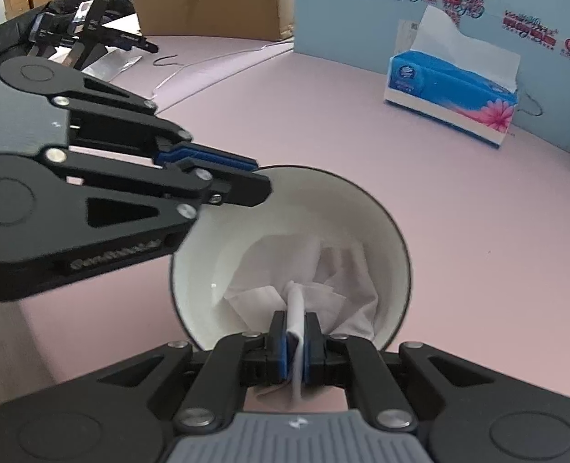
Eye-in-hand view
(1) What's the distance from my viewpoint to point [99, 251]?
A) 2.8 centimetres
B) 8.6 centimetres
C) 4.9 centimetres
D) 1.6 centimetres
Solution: B) 8.6 centimetres
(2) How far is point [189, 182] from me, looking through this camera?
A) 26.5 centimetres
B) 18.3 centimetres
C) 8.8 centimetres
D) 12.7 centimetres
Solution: D) 12.7 centimetres
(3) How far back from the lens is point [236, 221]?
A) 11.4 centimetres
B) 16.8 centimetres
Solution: B) 16.8 centimetres
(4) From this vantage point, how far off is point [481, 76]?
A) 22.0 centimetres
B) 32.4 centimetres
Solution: B) 32.4 centimetres
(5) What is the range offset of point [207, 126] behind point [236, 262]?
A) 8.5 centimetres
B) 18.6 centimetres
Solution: B) 18.6 centimetres
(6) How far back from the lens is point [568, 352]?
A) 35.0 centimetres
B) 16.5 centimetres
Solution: B) 16.5 centimetres
